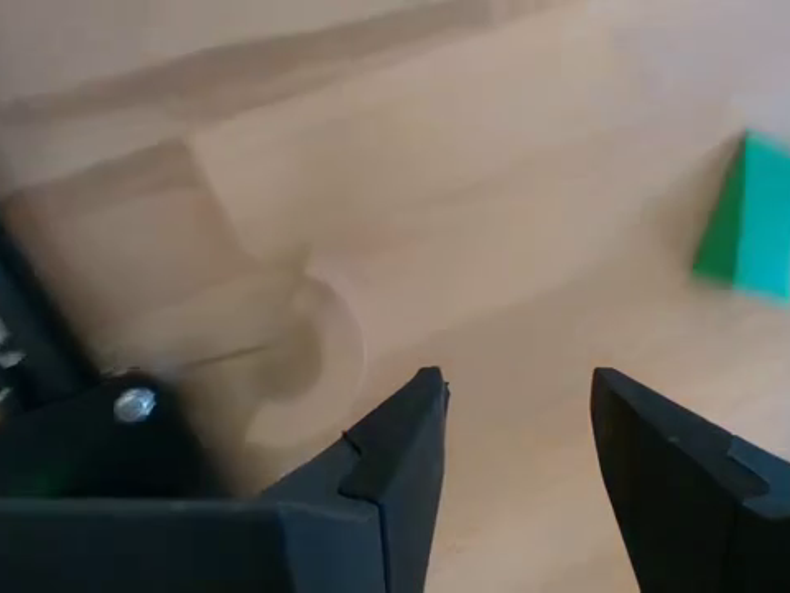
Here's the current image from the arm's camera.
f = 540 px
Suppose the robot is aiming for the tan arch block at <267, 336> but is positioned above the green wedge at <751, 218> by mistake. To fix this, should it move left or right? left
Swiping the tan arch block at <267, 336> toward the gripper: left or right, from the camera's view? right
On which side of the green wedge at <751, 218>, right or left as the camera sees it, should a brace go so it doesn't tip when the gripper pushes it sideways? right
